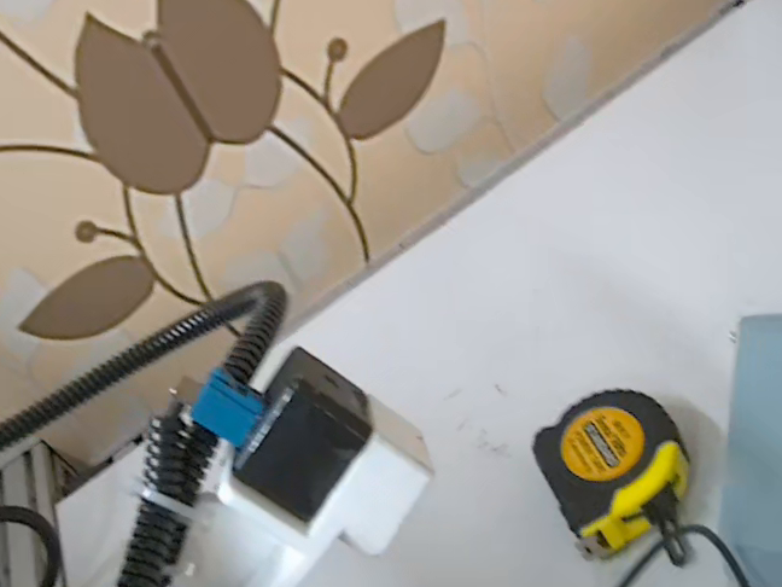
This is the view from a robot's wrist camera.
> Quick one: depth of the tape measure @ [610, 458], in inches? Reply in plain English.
The range from the camera to the tape measure @ [610, 458] is 16.1 in.
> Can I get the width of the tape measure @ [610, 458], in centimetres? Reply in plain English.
The real-world width of the tape measure @ [610, 458] is close to 6.5 cm.
